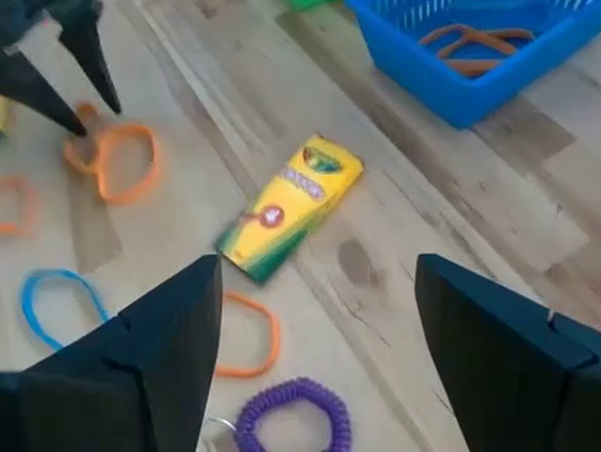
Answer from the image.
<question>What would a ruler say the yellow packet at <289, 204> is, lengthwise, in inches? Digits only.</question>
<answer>3.8</answer>
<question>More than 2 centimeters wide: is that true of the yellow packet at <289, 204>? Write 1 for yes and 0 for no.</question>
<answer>1</answer>
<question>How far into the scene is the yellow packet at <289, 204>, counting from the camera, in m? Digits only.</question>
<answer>0.279</answer>
